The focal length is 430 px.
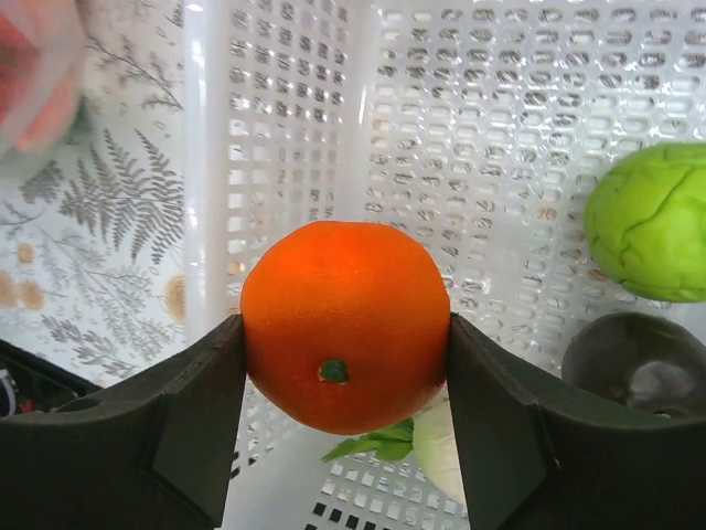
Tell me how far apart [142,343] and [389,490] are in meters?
0.23

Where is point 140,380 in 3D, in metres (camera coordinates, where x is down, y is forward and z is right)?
(0.023, 0.089, -0.044)

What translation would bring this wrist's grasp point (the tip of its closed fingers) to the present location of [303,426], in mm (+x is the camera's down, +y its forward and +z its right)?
(81, 127, -30)

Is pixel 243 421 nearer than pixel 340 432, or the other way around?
pixel 340 432

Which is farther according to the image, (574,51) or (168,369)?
(574,51)

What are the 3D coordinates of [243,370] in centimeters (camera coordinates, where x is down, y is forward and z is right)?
(3.0, 12.8, -3.3)

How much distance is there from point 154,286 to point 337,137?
0.20 m

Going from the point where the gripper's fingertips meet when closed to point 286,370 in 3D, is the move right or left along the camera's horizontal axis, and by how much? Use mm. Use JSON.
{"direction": "left", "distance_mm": 18}

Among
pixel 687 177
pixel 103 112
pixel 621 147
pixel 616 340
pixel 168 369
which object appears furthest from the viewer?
pixel 103 112

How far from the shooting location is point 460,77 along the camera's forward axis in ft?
0.75

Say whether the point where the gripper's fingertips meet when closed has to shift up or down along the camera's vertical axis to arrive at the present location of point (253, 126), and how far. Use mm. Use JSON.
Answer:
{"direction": "up", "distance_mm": 80}

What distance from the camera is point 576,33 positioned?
208 millimetres

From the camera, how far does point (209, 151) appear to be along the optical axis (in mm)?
175

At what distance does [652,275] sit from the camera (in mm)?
166

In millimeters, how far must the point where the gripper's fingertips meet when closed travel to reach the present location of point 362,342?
29

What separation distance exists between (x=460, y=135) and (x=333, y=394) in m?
0.17

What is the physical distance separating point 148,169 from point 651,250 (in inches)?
12.22

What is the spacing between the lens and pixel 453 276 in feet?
0.83

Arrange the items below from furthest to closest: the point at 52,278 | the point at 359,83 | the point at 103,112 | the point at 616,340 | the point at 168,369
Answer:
1. the point at 52,278
2. the point at 103,112
3. the point at 359,83
4. the point at 616,340
5. the point at 168,369

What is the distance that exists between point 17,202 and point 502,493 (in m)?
0.44

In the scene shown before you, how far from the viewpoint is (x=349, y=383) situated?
0.409 feet

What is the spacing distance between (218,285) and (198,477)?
11.0cm

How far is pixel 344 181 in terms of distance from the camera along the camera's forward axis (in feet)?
0.84

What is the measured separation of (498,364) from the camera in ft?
0.32

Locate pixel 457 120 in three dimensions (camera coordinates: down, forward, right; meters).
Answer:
(-0.080, 0.234, 0.056)

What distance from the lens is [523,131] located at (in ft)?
0.74

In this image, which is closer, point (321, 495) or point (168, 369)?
point (168, 369)
